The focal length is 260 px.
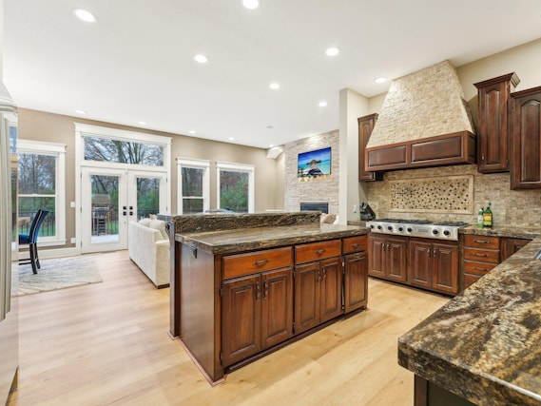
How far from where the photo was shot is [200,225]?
239 centimetres

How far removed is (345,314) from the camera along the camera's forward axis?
2.71 meters

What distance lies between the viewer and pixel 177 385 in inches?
71.2

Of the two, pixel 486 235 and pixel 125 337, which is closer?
pixel 125 337

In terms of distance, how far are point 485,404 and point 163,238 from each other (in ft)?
13.1

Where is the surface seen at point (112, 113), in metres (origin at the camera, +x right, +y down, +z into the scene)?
(-3.37, -1.92, 5.83)

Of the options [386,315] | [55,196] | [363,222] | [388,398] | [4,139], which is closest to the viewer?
[4,139]

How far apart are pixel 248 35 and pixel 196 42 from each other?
2.18ft

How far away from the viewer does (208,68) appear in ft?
12.8

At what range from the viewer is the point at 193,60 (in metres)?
3.67

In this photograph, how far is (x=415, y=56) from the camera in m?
3.40

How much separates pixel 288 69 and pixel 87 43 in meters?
2.54

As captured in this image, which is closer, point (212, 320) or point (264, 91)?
point (212, 320)

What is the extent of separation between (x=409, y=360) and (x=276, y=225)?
2296 millimetres

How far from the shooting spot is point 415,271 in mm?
3477

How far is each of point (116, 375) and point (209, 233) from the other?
1.19m

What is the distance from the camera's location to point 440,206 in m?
3.82

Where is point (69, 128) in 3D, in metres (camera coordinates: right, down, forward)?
(-4.45, -1.65, 6.09)

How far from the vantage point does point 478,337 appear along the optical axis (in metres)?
0.60

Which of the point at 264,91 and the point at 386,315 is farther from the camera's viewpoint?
the point at 264,91

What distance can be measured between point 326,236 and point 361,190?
2.48 metres

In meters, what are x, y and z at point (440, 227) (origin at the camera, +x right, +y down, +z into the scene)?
(2.11, 0.31, 3.19)

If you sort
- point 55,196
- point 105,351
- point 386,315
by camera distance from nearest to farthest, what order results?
1. point 105,351
2. point 386,315
3. point 55,196
